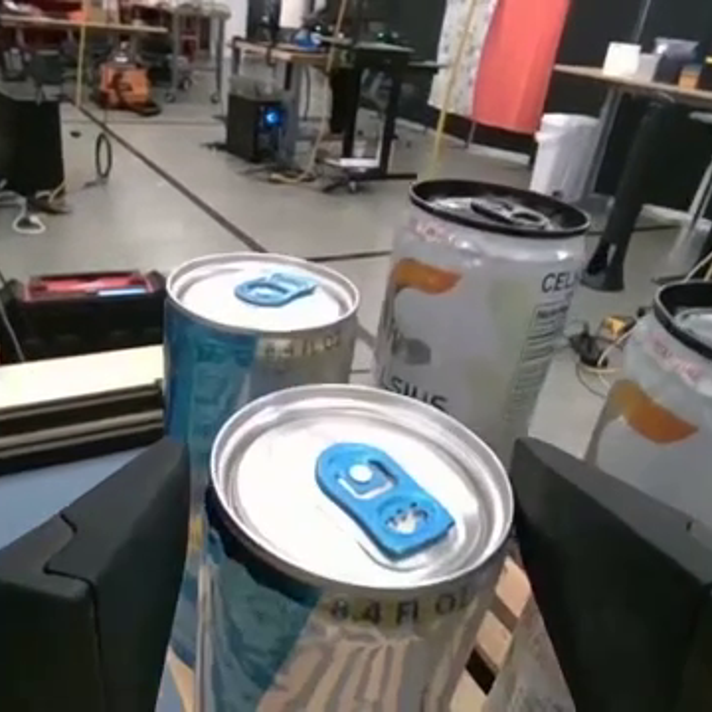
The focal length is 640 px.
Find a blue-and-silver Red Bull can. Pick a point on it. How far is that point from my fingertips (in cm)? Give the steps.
Where the fingertips would meet: pixel (359, 468), depth ≈ 10.9 cm
Blue-and-silver Red Bull can: pixel (358, 493), depth ≈ 10.2 cm
Forward = object depth − fingertip depth = 10.2 − 10.9 = -0.7 cm
Right of the fingertips ≈ -0.1 cm
Down from the fingertips ≈ 0.3 cm
Straight-line distance = √(forward² + right² + down²) = √((-0.7)² + (-0.1)² + 0.3²) = 0.8 cm
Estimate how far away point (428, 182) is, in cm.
20.6
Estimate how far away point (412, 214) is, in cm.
19.1
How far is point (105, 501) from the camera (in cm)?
7.8
